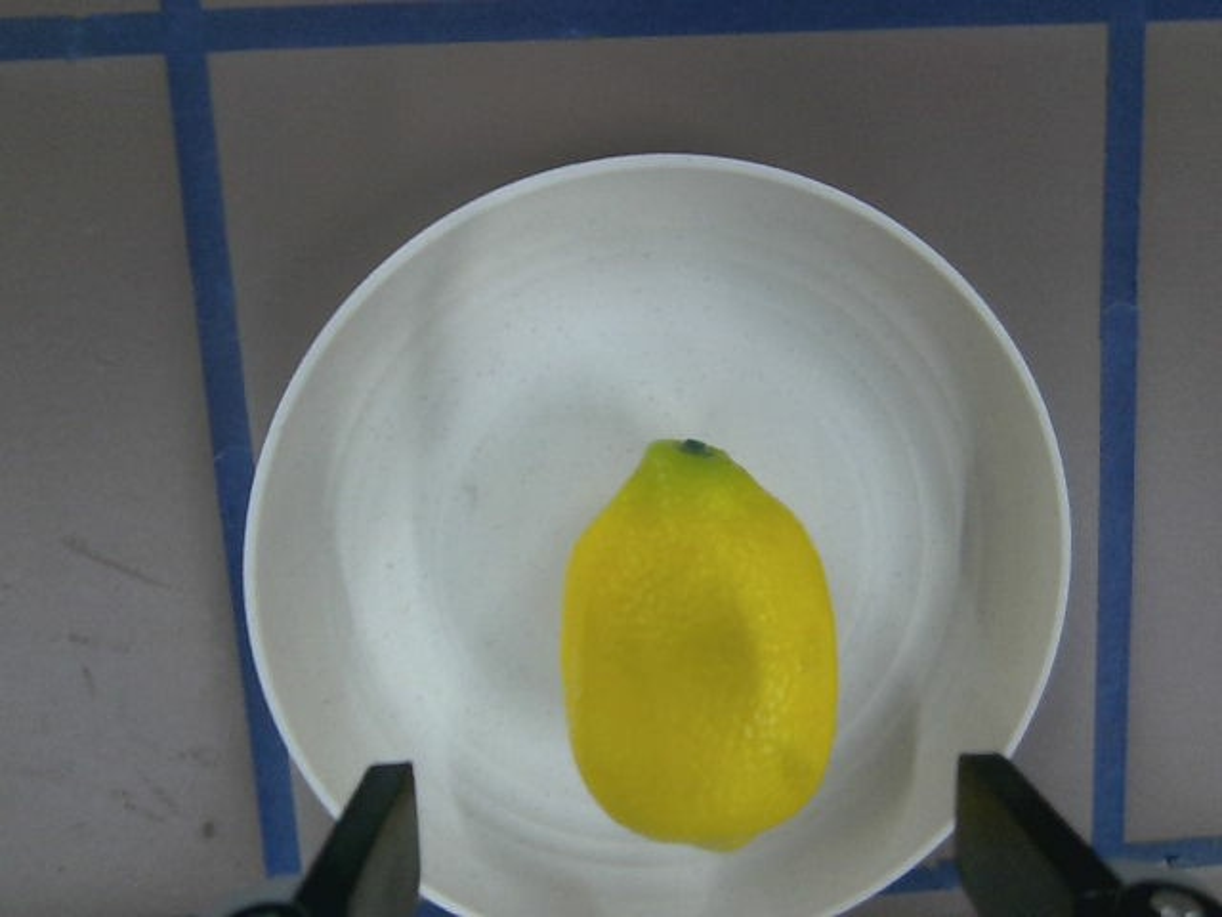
The width across the lemon @ [697, 635] works out to 58 mm.
In camera coordinates, the lemon @ [697, 635] has a depth of 175 mm.
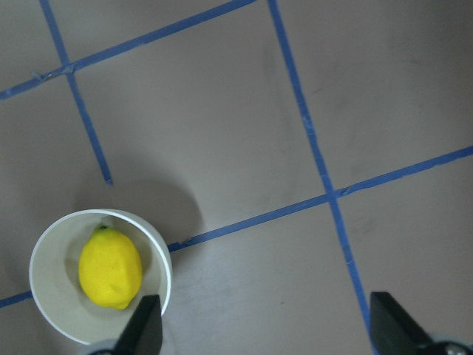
In camera coordinates, the lemon @ [111, 274] has a depth of 369 mm.
